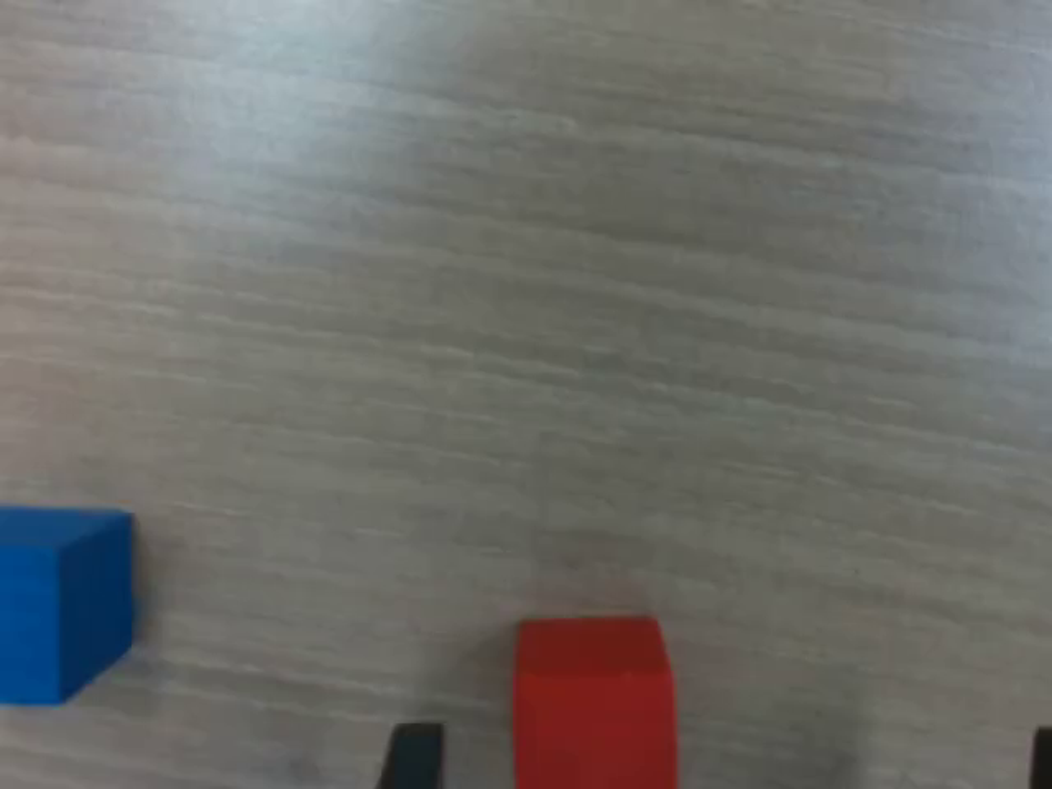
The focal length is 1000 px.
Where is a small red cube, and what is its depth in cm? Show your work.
Position in the image: (594, 678)
Opposite edges: (515, 703), (674, 703)
Size in the image = 674 - 515 = 159 px
True size: about 2.4 cm
Distance = focal length * true size / size in the image = 1000 * 2.4 / 159 = 15.1 cm
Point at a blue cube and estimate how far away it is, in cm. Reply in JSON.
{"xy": [68, 579], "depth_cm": 15.8}
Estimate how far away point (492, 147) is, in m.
0.171
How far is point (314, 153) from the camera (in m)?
0.172
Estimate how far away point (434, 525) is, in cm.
17.8
